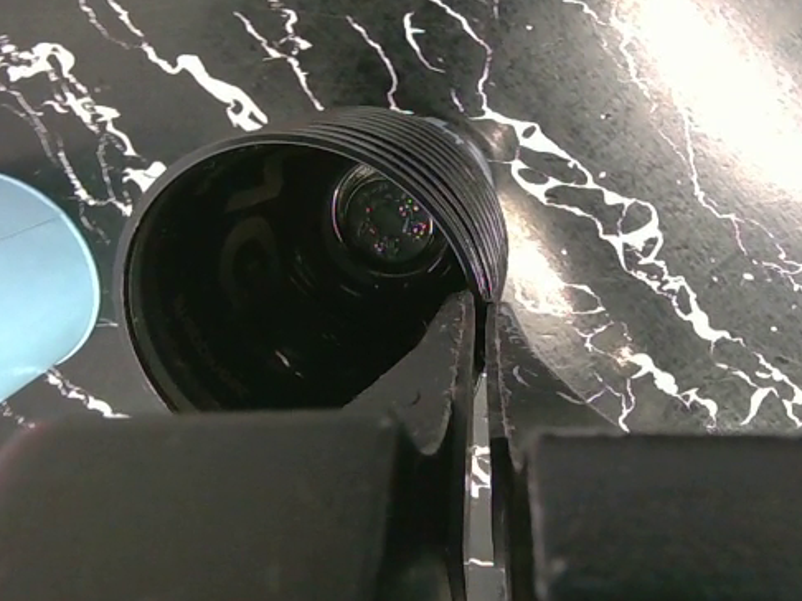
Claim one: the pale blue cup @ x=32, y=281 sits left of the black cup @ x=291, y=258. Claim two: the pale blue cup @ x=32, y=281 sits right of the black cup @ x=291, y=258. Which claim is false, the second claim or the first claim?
the second claim
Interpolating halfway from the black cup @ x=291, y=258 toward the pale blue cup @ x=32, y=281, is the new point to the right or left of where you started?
left
